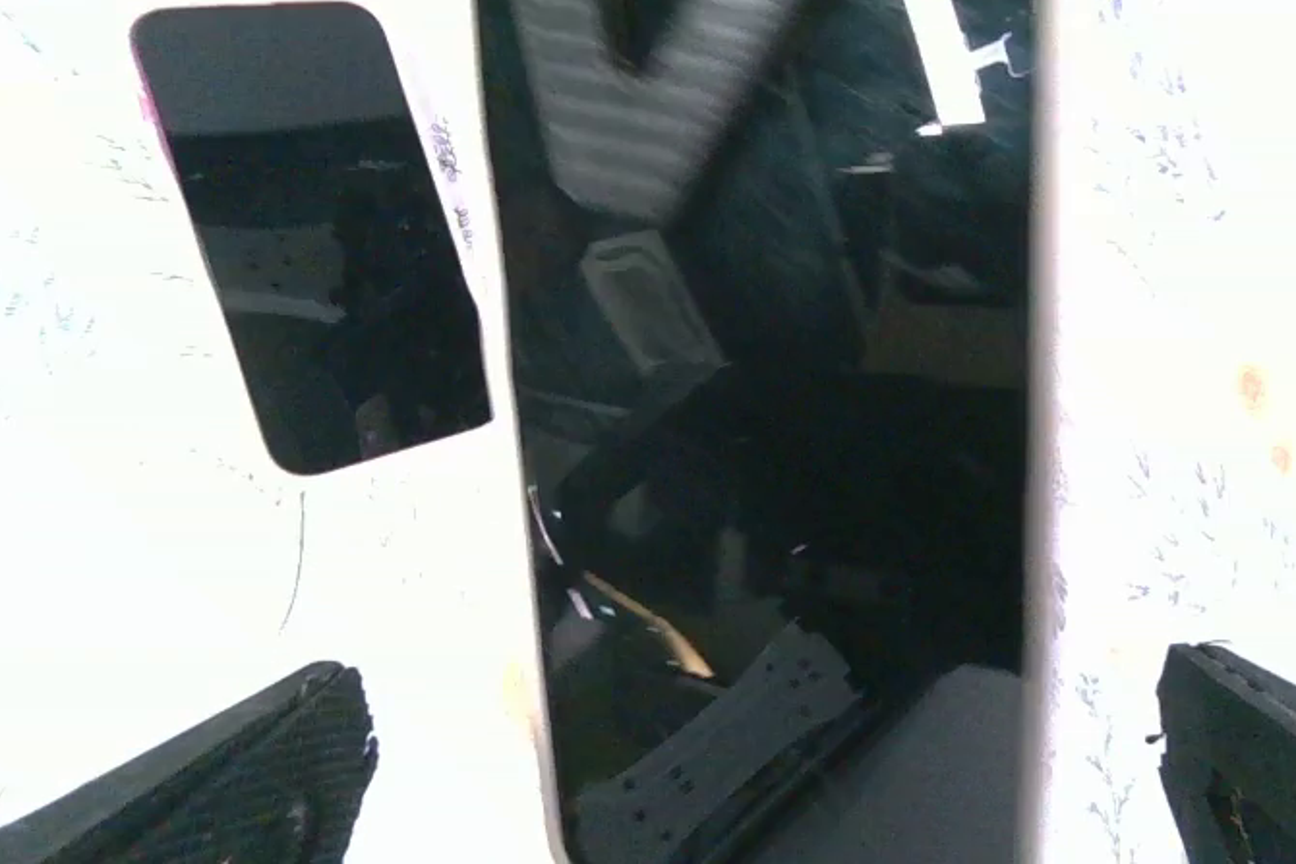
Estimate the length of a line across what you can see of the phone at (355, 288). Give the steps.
Actual span ≈ 14.8 cm
Edges: (260, 6), (409, 447)
Span in the image = sqrt((409 - 260)^2 + (447 - 6)^2) = 465 px
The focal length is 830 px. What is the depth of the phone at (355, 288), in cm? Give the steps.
Distance from the camera = focal length * actual span / span in the image = 830 * 14.8 / 465 = 26.4 cm
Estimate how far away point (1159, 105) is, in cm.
46.8
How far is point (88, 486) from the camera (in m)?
0.224
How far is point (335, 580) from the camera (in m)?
0.246
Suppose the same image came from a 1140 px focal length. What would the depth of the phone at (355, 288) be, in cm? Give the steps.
Distance from the camera = focal length * actual span / span in the image = 1140 * 14.8 / 465 = 36.3 cm
